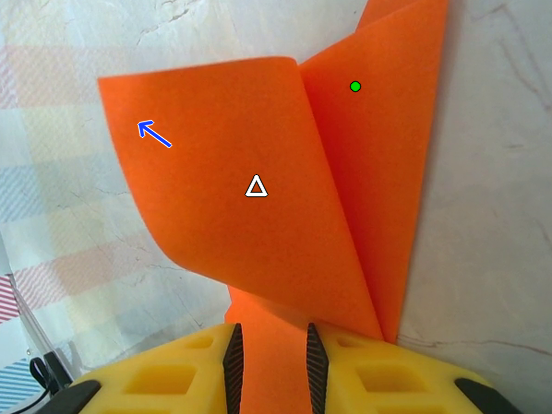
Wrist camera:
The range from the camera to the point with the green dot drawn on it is 6.5cm.
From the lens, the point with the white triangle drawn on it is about 7.1cm away.
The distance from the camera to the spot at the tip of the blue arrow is 7.2cm.
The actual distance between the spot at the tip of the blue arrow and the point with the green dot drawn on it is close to 4.2cm.
